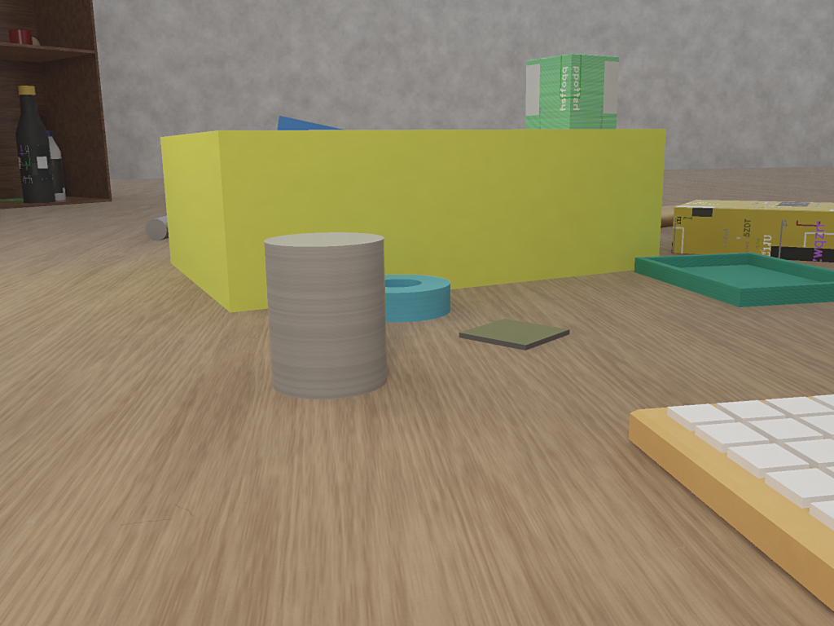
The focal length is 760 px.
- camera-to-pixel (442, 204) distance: 57.4 centimetres
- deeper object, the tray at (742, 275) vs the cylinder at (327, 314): The tray
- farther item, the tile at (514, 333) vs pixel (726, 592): The tile at (514, 333)
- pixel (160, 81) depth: 286.7 centimetres
